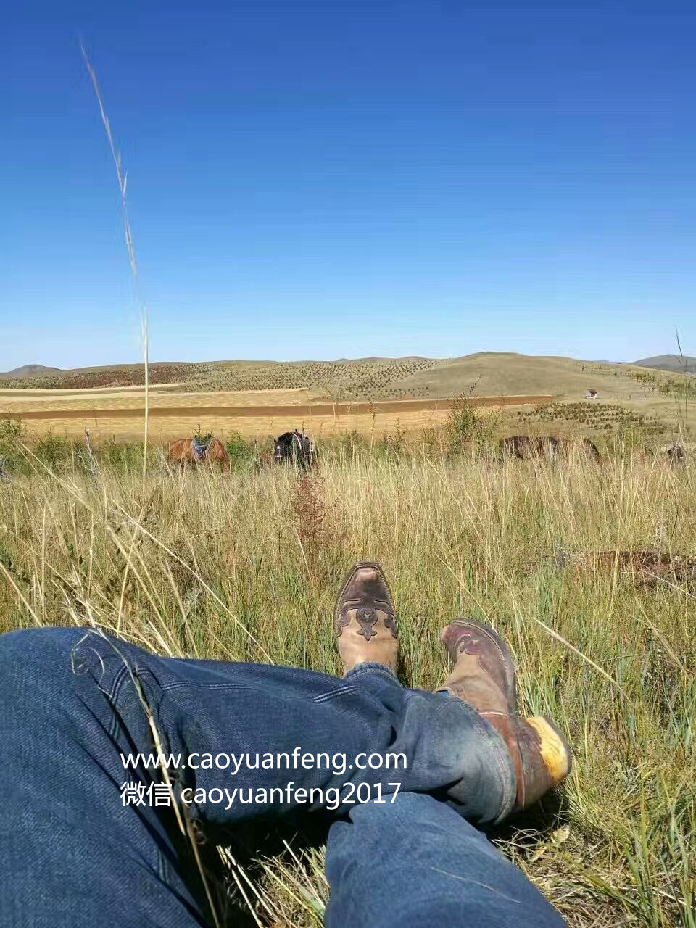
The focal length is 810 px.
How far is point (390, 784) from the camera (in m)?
0.969
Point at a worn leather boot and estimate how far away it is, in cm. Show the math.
Location: (499, 708)
Edges: (454, 619), (551, 786)
Size in pixels = √((551 - 454)² + (786 - 619)²) = 193 px
True size ≈ 27.0 cm
Distance = focal length · true size / size in pixels = 810 · 27.0 / 193 = 113.3 cm
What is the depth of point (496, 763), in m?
0.999
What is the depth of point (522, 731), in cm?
104.4
